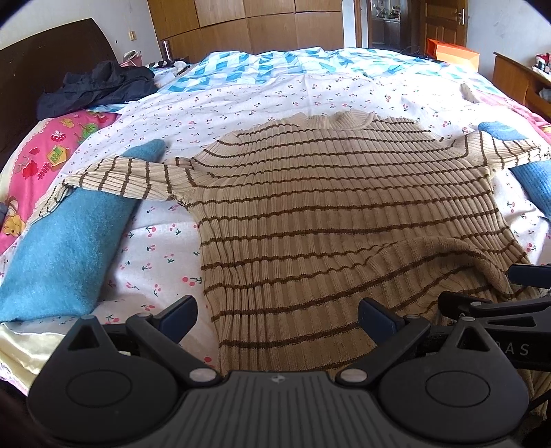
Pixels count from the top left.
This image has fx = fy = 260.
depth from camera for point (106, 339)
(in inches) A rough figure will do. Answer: About 3 inches.
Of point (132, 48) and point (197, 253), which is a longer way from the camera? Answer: Point (132, 48).
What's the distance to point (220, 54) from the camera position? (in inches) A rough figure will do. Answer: About 40 inches.
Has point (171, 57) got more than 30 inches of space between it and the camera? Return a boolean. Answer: True
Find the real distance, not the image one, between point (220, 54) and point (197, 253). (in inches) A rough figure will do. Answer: About 48 inches.
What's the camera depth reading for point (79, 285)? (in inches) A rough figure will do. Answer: About 7 inches.
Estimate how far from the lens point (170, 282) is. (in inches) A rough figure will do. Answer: About 9 inches.
